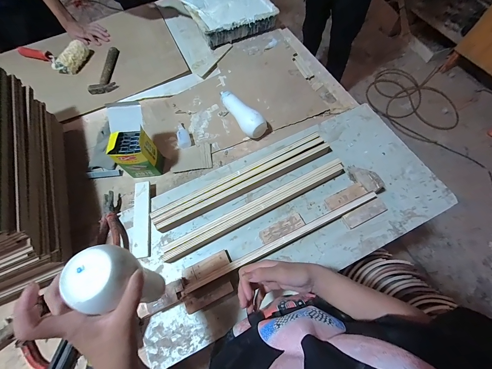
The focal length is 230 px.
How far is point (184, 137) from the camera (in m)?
0.648
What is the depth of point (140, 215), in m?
0.549
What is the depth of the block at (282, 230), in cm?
52.4
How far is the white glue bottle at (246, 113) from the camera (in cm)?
66.2
